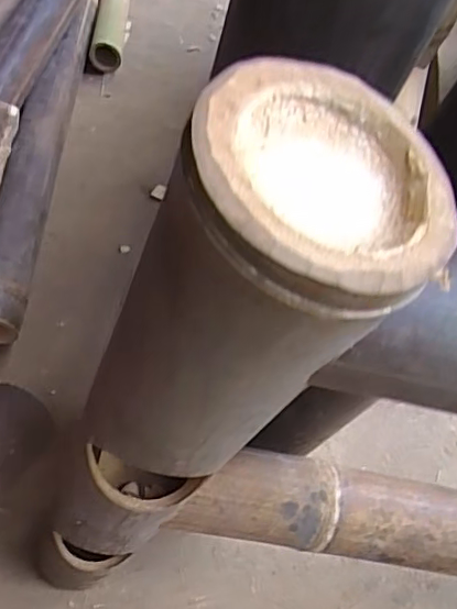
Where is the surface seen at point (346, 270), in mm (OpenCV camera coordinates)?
(28, -8, 148)

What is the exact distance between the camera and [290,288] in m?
0.151

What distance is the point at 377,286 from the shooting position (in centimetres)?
15.1

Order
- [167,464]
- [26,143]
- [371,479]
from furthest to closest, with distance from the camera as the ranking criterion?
[26,143], [371,479], [167,464]

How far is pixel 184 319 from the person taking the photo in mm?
188

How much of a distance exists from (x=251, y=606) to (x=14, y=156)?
530 millimetres

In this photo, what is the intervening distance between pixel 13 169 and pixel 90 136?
0.151 m

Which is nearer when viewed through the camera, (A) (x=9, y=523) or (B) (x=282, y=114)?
(B) (x=282, y=114)

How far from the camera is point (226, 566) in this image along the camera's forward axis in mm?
550

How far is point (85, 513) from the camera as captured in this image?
14.08 inches

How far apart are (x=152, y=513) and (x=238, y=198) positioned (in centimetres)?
22.7

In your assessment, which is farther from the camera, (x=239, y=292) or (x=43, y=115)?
(x=43, y=115)

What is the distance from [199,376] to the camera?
199mm

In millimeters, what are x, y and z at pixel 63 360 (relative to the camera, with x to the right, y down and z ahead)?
(-173, 59, 653)

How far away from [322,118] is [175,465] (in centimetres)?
15.0

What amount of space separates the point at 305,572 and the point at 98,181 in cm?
52.2

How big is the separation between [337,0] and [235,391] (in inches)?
4.99

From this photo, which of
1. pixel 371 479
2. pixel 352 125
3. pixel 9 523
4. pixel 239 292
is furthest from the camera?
pixel 9 523

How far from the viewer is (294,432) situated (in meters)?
0.397

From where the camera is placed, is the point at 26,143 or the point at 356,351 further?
the point at 26,143

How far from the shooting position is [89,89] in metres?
0.858

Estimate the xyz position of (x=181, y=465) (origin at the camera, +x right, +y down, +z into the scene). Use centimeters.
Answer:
(-2.0, 6.7, 25.7)

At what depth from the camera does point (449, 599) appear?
1.741 feet
